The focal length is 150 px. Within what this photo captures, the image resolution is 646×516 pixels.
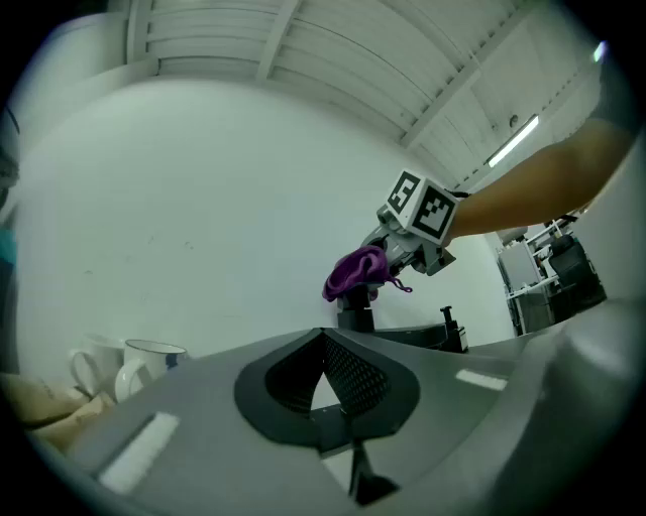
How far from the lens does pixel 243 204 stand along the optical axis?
0.957ft

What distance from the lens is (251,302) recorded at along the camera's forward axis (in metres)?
0.221

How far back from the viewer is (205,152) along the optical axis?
30.3cm

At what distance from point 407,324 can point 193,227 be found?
516mm

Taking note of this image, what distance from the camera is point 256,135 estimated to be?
42.6cm

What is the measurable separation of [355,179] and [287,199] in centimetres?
33.4

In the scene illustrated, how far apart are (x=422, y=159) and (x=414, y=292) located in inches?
115.49

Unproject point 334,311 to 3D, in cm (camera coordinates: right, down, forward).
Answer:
(2.1, 10.4, 27.3)

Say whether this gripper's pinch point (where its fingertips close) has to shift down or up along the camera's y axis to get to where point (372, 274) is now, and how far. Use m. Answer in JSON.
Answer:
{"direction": "up", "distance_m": 0.029}

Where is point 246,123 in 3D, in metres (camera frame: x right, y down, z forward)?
(-0.297, -0.518, 0.443)

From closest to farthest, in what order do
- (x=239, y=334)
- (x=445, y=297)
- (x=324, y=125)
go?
(x=239, y=334) < (x=445, y=297) < (x=324, y=125)

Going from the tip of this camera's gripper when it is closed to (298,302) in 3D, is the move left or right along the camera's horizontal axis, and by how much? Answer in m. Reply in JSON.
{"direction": "left", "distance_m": 0.051}

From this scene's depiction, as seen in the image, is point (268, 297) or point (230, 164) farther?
point (230, 164)

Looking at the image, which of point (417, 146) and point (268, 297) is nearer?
point (268, 297)

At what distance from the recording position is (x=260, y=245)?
27.0 centimetres

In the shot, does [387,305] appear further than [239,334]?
Yes

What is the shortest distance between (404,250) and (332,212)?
0.235 meters

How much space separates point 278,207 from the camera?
0.327 m

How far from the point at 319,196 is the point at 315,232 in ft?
0.430

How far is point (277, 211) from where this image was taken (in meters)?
0.320

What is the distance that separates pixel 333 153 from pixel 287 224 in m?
0.480

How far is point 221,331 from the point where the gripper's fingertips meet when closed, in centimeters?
18.0

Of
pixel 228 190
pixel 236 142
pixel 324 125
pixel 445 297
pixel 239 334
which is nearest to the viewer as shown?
pixel 239 334

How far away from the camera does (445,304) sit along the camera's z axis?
469 millimetres

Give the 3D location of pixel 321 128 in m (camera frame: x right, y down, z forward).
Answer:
(-0.009, -0.710, 0.698)

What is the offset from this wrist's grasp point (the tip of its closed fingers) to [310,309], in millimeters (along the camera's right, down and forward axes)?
(-30, 41, 147)

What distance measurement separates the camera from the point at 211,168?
0.959ft
